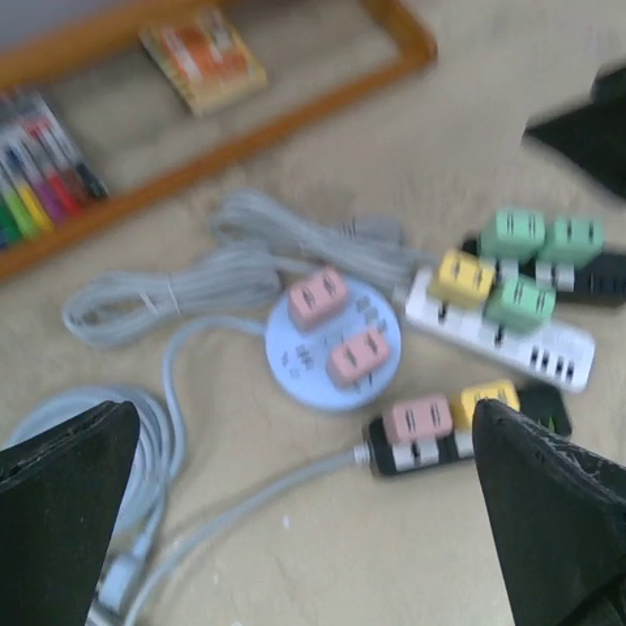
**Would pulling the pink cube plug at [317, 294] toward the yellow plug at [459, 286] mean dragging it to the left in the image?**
no

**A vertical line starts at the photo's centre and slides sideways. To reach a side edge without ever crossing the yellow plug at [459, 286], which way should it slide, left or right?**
left

